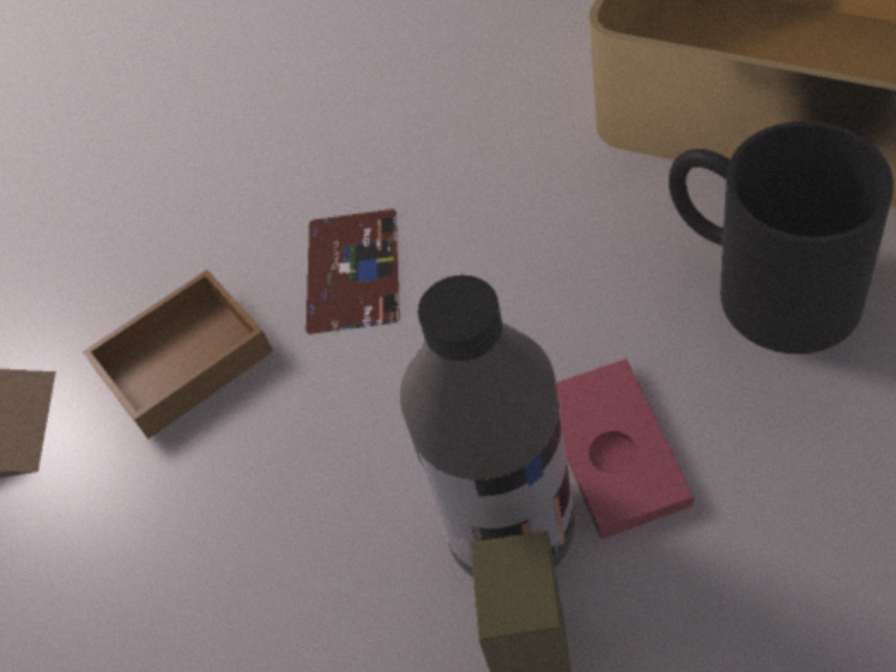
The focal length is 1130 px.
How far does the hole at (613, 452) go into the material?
0.2 inches
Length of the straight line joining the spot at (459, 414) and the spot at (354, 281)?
9.7 inches
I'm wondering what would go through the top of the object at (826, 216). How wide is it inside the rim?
2.9 inches
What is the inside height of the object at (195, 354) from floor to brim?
0.7 inches
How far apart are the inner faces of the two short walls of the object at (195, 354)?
2.9 inches
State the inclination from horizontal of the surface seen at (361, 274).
0 degrees
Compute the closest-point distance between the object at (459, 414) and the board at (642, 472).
0.3 inches
